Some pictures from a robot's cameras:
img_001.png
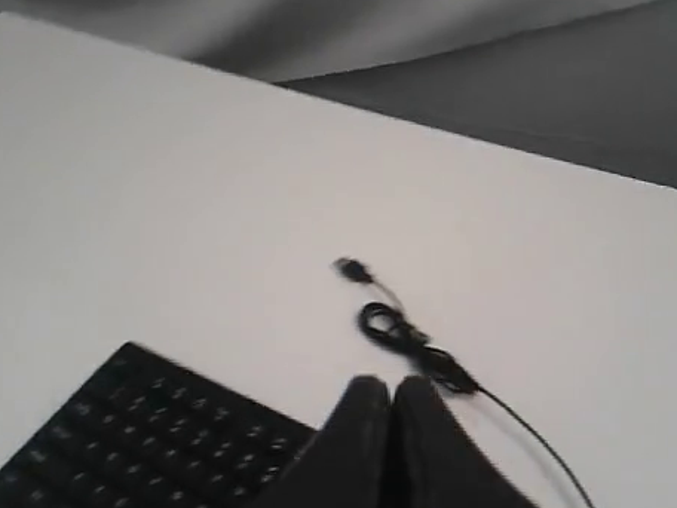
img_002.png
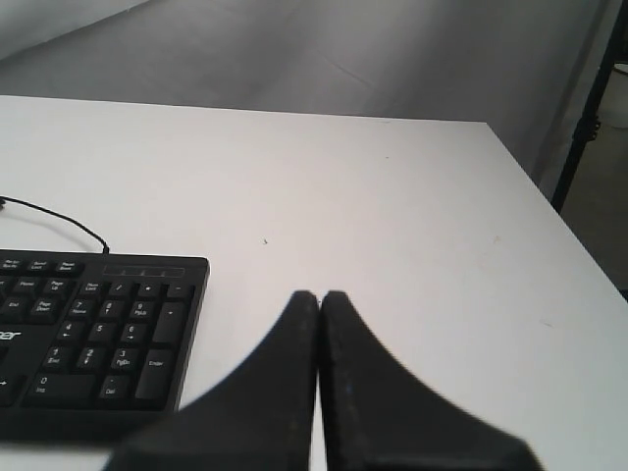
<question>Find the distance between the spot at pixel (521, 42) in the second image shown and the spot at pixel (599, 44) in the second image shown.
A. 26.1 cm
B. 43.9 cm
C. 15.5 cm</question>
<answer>C.</answer>
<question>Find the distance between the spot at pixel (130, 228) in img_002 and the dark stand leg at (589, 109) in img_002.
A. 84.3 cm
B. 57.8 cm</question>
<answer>A.</answer>
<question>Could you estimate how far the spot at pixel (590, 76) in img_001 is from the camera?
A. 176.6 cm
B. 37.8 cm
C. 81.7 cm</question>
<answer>C.</answer>
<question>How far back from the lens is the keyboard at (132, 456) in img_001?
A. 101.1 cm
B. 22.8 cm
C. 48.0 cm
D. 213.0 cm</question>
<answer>C.</answer>
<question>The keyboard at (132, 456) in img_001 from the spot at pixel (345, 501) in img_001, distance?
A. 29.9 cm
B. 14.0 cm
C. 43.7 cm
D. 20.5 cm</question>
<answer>C.</answer>
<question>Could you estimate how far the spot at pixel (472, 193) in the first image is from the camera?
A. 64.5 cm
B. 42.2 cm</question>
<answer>A.</answer>
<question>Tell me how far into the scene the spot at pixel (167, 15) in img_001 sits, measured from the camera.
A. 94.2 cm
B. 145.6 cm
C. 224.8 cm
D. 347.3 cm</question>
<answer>A.</answer>
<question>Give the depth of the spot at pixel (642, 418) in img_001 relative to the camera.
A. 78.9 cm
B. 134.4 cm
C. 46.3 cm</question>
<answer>C.</answer>
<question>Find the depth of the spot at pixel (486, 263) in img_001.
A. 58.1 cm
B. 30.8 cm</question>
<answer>A.</answer>
